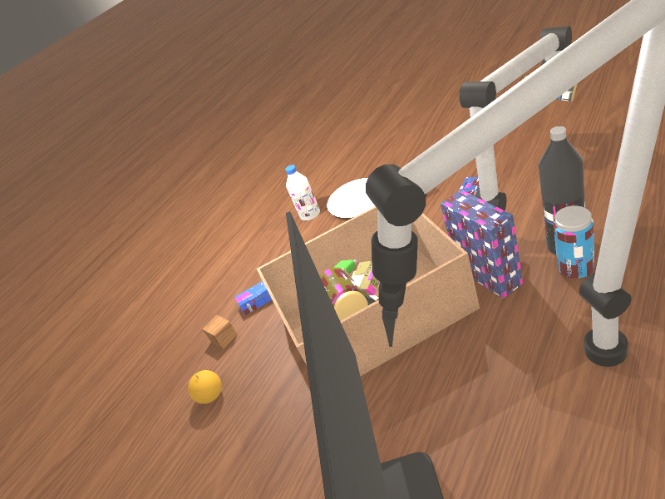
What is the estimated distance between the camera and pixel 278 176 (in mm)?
2008

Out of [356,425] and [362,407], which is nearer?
[356,425]

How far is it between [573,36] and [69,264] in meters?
2.023

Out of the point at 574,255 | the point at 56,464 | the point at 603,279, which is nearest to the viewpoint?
the point at 603,279

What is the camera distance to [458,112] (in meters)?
1.947

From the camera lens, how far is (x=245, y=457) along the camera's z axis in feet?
3.835

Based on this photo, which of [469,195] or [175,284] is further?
[175,284]

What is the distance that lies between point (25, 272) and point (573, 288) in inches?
72.81

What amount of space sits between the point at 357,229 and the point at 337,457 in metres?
0.836

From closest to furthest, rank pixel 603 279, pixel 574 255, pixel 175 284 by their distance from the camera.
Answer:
pixel 603 279
pixel 574 255
pixel 175 284

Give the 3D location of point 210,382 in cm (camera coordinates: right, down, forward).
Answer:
(-27.6, 30.0, 127.8)

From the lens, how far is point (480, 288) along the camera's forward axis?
131.4 centimetres

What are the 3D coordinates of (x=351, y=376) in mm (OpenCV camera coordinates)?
(32, 217, 968)

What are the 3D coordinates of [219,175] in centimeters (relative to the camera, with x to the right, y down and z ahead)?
(-43.4, -28.1, 215.6)

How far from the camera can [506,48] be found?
2.199 m

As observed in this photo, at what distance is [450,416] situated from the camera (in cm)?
109.2

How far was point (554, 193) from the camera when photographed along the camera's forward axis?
1.200m

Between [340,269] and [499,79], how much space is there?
526mm

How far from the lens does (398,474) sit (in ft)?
3.365

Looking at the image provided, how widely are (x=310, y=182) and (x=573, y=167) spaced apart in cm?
94.4

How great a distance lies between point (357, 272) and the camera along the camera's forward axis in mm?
1316

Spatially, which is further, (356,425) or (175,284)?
(175,284)

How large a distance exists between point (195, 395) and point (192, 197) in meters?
0.996
